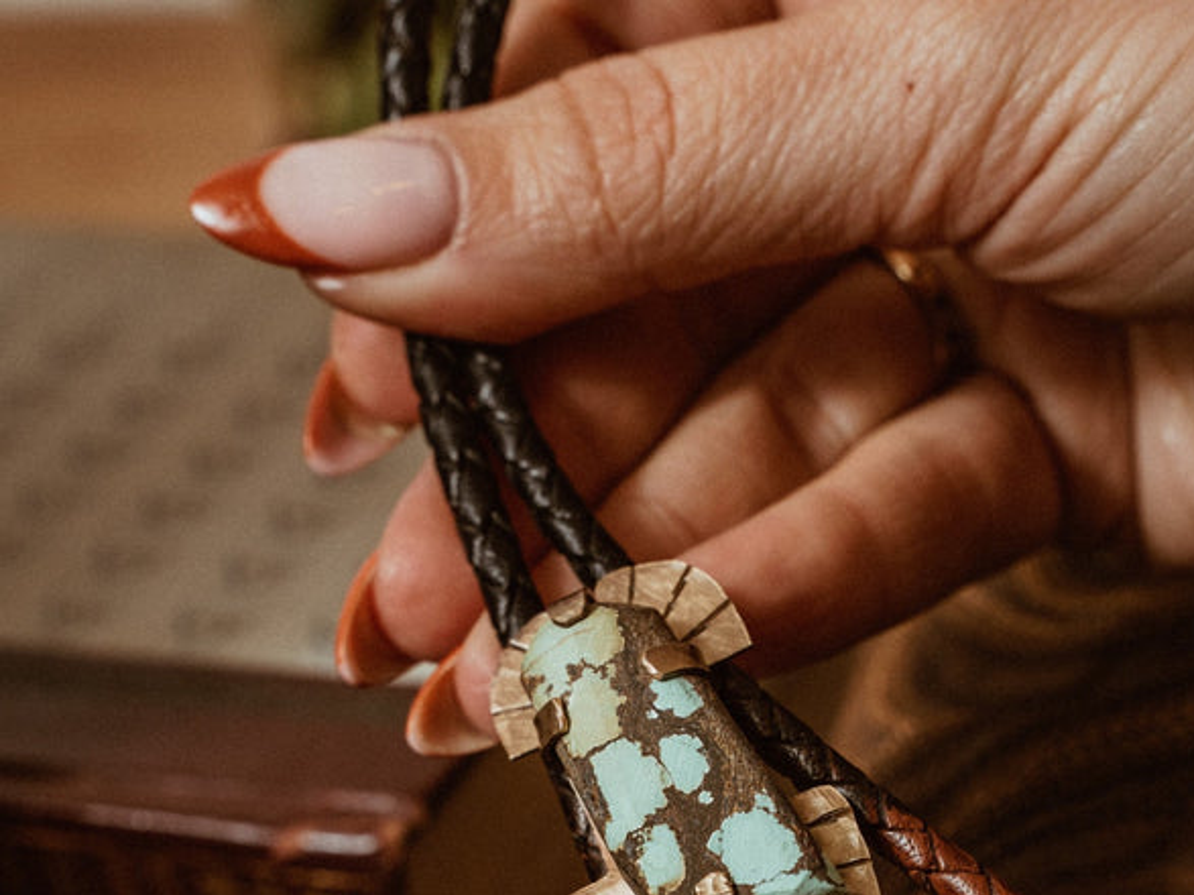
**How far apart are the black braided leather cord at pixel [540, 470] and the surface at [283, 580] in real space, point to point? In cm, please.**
The vector from the black braided leather cord at pixel [540, 470] to the surface at [283, 580] has a length of 9.2 centimetres.

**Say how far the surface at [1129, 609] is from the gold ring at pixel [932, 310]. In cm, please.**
The distance of the surface at [1129, 609] from the gold ring at pixel [932, 310] is about 4.1 centimetres.

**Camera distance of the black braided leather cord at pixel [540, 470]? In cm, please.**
Looking through the camera, the black braided leather cord at pixel [540, 470] is about 20.4 centimetres away.

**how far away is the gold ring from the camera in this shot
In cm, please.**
The distance from the camera to the gold ring is 25.8 centimetres.

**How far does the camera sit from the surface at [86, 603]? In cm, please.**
The distance between the camera and the surface at [86, 603] comes out to 28.7 centimetres.

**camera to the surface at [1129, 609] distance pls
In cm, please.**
Seen from the camera, the surface at [1129, 609] lies at a depth of 25.3 centimetres.

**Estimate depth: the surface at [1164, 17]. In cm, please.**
From the lens, the surface at [1164, 17] is about 20.8 centimetres away.

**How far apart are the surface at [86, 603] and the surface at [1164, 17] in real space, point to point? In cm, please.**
The segment joining the surface at [86, 603] and the surface at [1164, 17] has a length of 15.2 centimetres.

